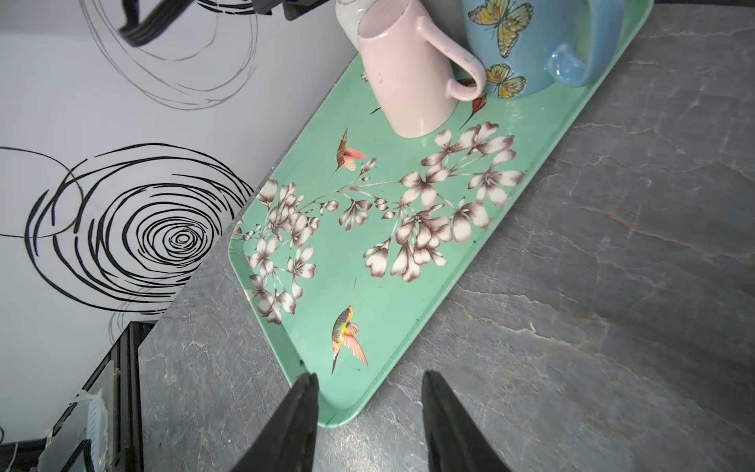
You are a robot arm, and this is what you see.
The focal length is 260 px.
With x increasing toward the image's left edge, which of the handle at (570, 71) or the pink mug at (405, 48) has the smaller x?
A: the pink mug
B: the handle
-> B
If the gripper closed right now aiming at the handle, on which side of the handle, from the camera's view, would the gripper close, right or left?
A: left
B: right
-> A
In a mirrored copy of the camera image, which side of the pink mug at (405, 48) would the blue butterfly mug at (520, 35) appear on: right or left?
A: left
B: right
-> A
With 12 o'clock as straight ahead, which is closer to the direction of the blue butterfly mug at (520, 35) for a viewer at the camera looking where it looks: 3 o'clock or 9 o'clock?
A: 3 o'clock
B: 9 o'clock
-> A
